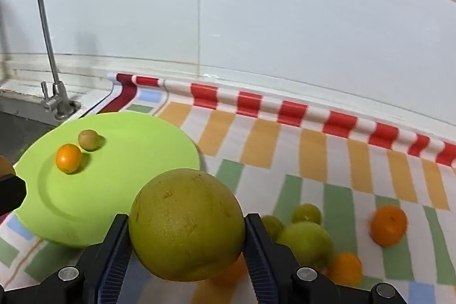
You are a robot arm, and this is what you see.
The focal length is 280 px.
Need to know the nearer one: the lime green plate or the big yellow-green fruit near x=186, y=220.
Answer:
Looks like the big yellow-green fruit.
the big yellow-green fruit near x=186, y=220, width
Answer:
About 1.8 inches across.
